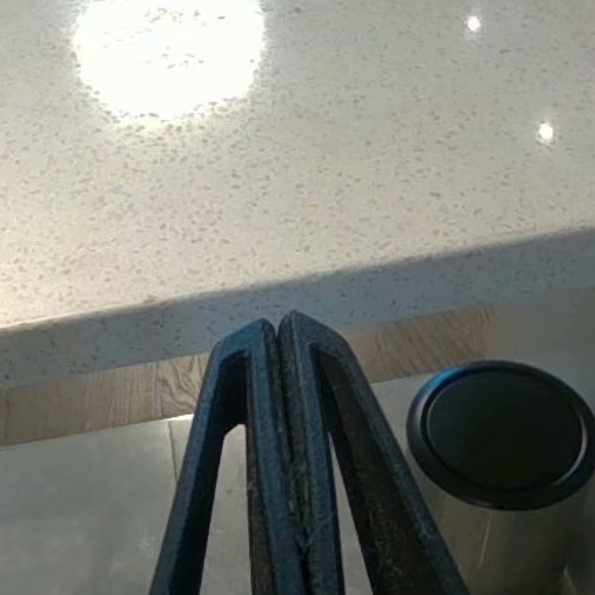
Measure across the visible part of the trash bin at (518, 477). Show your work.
True size ≈ 26.9 cm
Opposite edges: (465, 364), (563, 571)
Size in pixels = √((563 - 465)² + (571 - 364)²) = 229 px
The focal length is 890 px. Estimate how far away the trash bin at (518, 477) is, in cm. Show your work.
Depth = focal length · true size / size in pixels = 890 · 26.9 / 229 = 104.5 cm
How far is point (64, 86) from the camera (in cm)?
51.2
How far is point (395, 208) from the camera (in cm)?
41.0
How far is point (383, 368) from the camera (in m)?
1.427
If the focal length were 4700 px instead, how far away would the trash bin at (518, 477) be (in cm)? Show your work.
Depth = focal length · true size / size in pixels = 4700 · 26.9 / 229 = 552.1 cm
